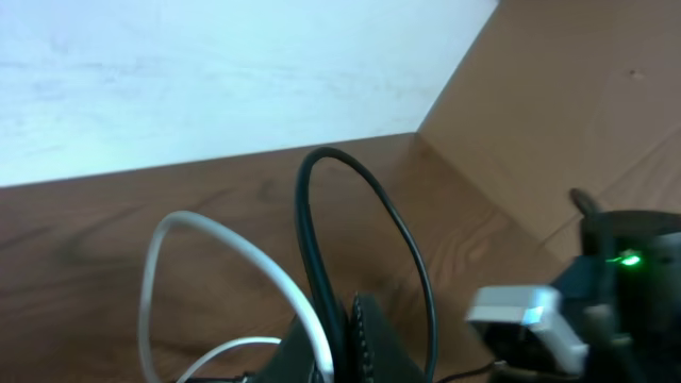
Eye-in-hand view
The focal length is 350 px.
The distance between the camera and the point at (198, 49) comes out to 15.3in.
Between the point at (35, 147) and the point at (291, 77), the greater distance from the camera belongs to the point at (291, 77).
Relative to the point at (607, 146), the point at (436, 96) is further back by 7.8in.
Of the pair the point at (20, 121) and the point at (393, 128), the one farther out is the point at (393, 128).
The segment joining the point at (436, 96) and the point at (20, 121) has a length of 31.4in.
